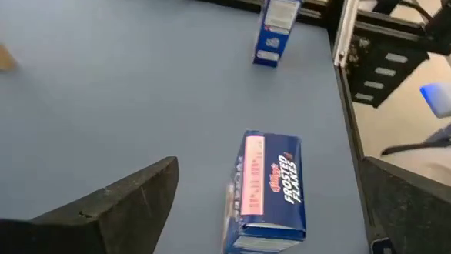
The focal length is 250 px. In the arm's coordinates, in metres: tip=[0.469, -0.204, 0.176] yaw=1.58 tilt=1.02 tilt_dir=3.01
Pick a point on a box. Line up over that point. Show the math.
Box: pixel (281, 6)
Where the gripper would land: (246, 205)
Gap right in the picture ≈ 0.044 m
Gap up in the picture ≈ 0.266 m
Picture right, in the arm's axes = (cos(yaw), sin(yaw)) = (cos(1.58), sin(1.58)) = (-0.009, 1.000)
Picture up, in the arm's axes = (-sin(yaw), cos(yaw)) = (-1.000, -0.009)
Move = gap right × picture right + gap up × picture up = 0.044 × (-0.009, 1.000) + 0.266 × (-1.000, -0.009) = (-0.266, 0.042) m
New position = tip + move = (0.469, -0.204) + (-0.266, 0.042) = (0.203, -0.162) m
Distance to move = √((-0.266)² + 0.042²) = 0.269 m
Lined up before the move (within 0.02 m)? 0.269 ≥ 0.02, so no
